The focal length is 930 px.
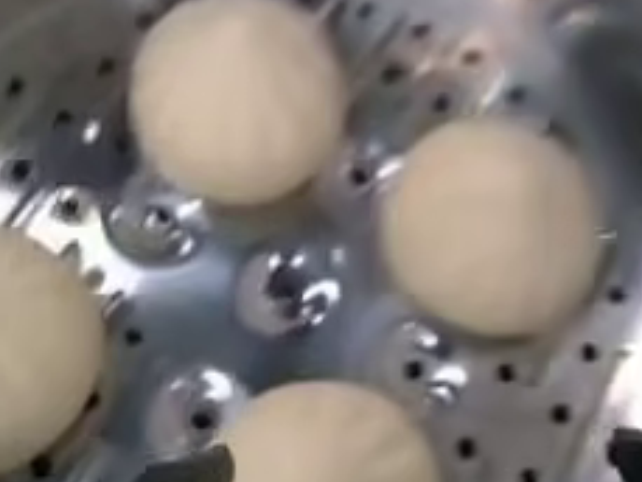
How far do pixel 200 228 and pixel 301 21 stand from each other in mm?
79

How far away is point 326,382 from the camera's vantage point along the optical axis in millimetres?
294

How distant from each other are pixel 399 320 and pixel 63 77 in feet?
0.498

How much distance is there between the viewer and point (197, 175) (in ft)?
1.024

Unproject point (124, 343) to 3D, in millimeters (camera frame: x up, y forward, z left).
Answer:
(-34, 310, 64)

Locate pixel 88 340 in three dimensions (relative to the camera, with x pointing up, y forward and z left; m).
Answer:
(-0.031, 0.293, 0.072)

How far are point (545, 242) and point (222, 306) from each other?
11.0cm

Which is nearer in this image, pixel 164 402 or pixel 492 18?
pixel 164 402

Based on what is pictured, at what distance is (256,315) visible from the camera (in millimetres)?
316

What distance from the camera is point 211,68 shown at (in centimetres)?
30.2

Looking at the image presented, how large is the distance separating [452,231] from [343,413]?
2.59 inches

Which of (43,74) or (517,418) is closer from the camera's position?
(517,418)

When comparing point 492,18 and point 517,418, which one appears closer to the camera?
point 517,418

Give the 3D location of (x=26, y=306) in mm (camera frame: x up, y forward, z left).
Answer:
(-19, 278, 86)

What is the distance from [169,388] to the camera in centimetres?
30.5

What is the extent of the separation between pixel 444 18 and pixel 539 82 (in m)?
0.048

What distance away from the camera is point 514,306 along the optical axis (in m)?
0.290

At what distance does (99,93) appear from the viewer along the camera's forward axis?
343mm

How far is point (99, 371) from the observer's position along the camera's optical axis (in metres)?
0.301

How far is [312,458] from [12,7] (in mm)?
194

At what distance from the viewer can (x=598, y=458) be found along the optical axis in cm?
30.3
